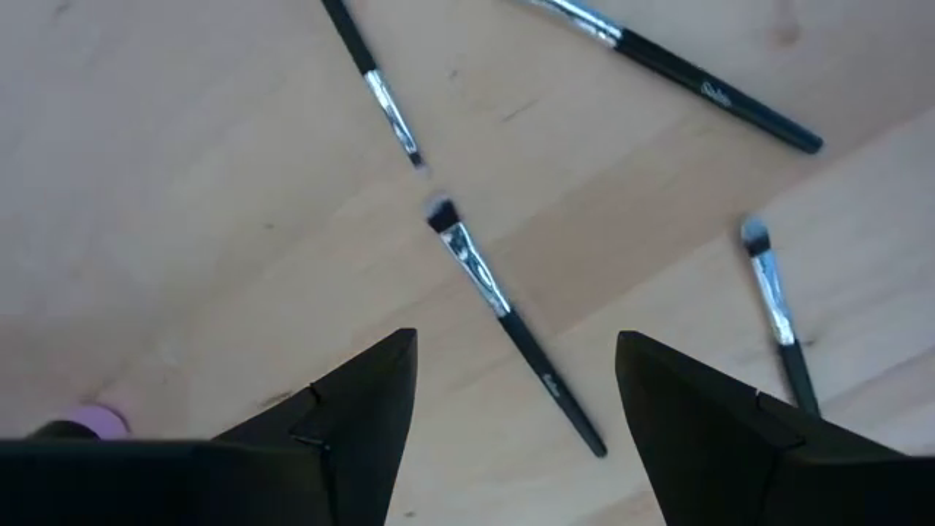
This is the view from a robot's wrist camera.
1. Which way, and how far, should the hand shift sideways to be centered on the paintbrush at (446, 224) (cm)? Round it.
2 to the left
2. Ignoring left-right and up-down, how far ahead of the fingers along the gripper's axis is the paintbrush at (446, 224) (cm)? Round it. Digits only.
8
